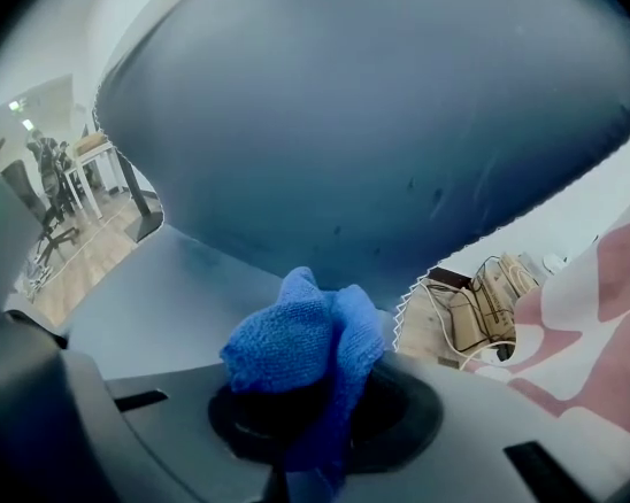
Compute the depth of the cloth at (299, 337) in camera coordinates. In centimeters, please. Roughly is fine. 7 cm
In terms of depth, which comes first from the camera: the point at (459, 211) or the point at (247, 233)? the point at (459, 211)
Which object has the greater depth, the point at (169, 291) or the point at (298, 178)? the point at (169, 291)
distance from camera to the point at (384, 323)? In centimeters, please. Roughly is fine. 13 cm
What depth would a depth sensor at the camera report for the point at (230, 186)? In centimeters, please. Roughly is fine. 14 cm
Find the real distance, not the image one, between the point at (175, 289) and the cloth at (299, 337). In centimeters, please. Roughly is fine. 17 cm
